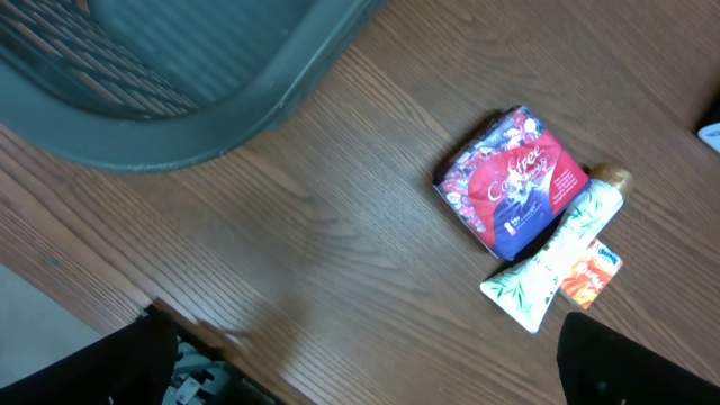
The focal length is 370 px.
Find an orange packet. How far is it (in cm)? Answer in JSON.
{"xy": [599, 264], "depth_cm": 42.5}
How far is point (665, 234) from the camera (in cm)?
47.0
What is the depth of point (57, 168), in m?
0.381
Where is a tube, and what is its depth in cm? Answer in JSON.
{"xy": [521, 288], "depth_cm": 40.3}
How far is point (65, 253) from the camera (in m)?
0.385
